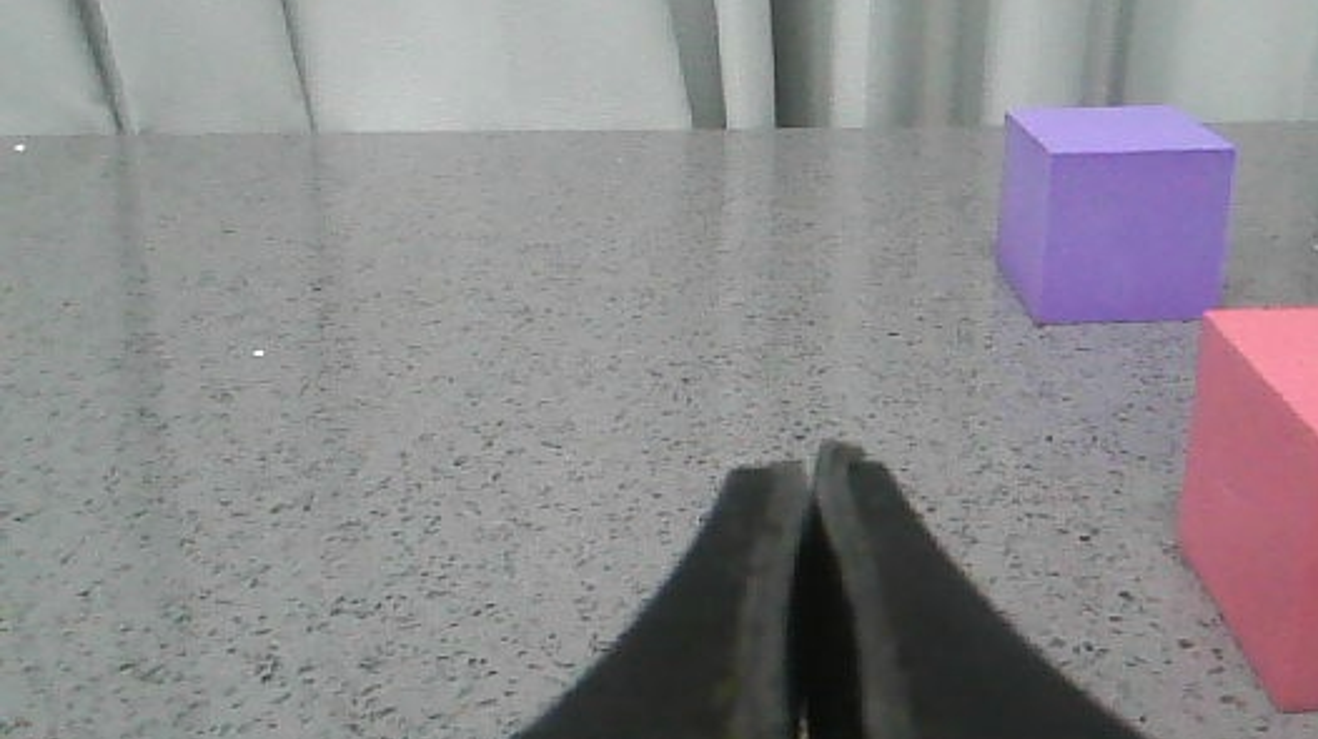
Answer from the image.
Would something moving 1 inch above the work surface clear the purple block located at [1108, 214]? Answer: nope
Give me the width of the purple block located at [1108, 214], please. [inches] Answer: about 3.1 inches
